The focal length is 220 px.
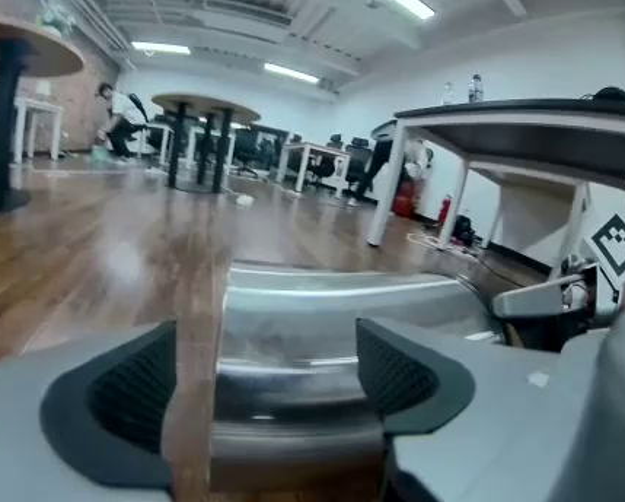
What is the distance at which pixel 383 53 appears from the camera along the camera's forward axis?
3.200 m

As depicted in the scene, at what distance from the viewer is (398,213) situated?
310.3 centimetres

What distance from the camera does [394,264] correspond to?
3.483 ft

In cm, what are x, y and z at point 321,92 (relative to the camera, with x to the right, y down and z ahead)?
(36.1, -387.3, 463.9)

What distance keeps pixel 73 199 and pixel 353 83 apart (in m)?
5.371

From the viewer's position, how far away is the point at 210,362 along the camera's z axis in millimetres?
327

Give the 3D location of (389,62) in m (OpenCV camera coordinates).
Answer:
(1.589, -3.337, 3.137)

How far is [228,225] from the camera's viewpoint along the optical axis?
1.004 metres

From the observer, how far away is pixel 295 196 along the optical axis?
256.5 centimetres

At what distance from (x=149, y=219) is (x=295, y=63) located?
5164 millimetres

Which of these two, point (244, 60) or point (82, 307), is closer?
point (82, 307)

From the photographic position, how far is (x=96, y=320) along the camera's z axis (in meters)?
0.287

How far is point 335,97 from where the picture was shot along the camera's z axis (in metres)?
4.723

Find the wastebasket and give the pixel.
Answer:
[306,336]

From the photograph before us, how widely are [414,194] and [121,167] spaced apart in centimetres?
400.3

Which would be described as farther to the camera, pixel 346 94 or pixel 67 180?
pixel 346 94

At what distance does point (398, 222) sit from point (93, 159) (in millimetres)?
4286

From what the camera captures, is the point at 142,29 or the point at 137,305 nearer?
the point at 137,305
